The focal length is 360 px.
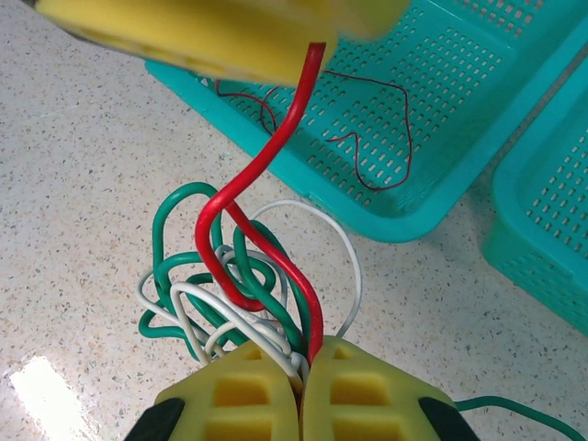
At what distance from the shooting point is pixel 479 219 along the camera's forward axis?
1.003 feet

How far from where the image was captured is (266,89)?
0.35m

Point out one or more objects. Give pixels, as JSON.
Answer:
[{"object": "cables", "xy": [240, 277]}]

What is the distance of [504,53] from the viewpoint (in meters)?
0.37

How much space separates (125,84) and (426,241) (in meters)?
0.32

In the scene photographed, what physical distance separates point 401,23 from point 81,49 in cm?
34.1

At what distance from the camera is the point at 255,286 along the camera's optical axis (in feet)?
0.30

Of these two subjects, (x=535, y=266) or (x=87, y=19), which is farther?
(x=535, y=266)

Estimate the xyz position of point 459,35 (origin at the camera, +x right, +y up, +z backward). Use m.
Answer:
(0.176, 0.203, -0.382)

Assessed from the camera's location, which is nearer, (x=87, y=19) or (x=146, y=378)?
(x=87, y=19)

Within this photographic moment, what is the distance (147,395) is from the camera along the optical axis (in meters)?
0.25

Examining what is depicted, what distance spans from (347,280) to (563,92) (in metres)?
0.19

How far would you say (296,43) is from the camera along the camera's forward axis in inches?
3.26

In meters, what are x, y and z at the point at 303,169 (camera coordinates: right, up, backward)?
(0.005, 0.030, -0.200)

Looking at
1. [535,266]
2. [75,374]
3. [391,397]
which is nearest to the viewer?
[391,397]

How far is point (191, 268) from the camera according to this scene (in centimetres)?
28.5

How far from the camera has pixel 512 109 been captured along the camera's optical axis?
218mm

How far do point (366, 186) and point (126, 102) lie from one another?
242mm
